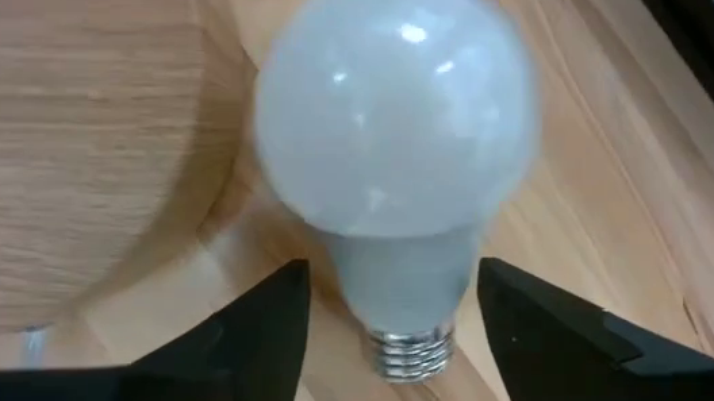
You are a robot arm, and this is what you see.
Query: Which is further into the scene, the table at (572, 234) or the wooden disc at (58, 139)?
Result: The table is further away.
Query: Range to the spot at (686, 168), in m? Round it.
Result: 0.13 m.
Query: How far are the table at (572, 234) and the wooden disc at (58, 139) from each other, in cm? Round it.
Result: Estimated: 14 cm.
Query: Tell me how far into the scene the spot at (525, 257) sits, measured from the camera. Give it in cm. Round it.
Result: I'd estimate 13 cm.
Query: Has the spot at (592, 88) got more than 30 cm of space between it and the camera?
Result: nope
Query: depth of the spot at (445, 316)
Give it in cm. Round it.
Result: Roughly 11 cm from the viewpoint.
